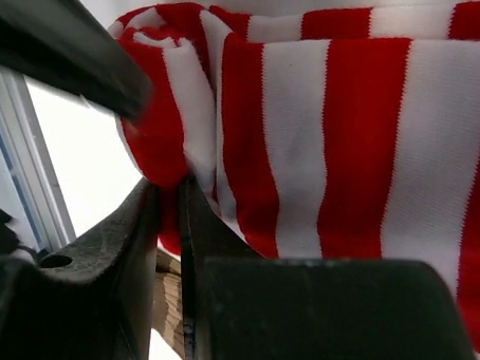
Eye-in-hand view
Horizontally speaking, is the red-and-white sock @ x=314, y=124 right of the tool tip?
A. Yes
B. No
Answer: A.
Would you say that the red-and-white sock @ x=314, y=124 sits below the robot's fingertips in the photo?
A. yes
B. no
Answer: B.
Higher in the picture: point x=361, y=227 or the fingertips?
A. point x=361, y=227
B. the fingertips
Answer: B.
